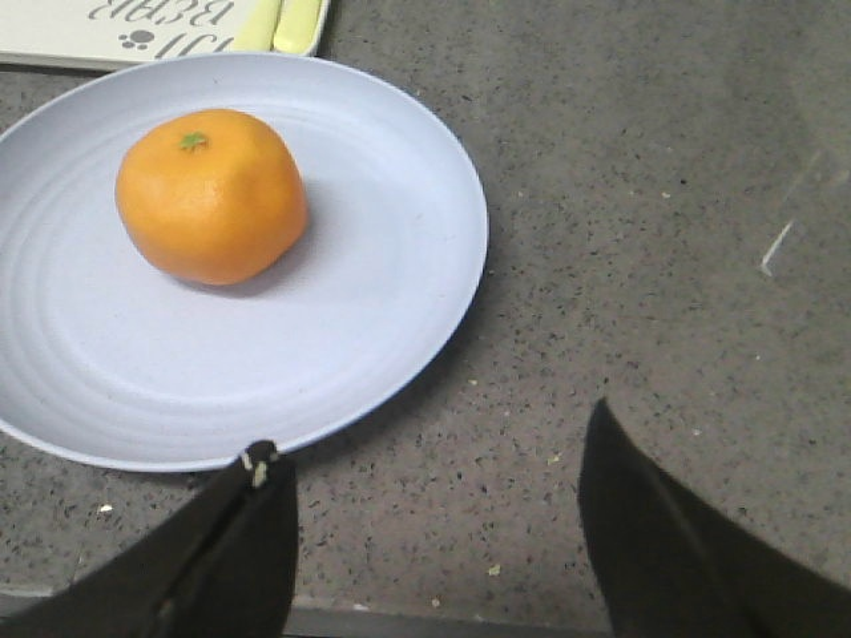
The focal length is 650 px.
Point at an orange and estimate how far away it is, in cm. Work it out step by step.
Location: (210, 200)
Edges: (130, 238), (291, 158)
Size in the image = √((291 − 130)² + (238 − 158)²) = 180 px
Physical size ≈ 7.0 cm
Distance from the camera = focal length × physical size / size in the image = 650 × 7.0 / 180 = 25.3 cm
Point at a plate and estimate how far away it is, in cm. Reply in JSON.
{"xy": [134, 368], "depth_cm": 26.6}
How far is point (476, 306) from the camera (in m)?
0.290
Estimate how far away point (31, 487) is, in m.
0.239
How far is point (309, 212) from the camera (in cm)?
31.7
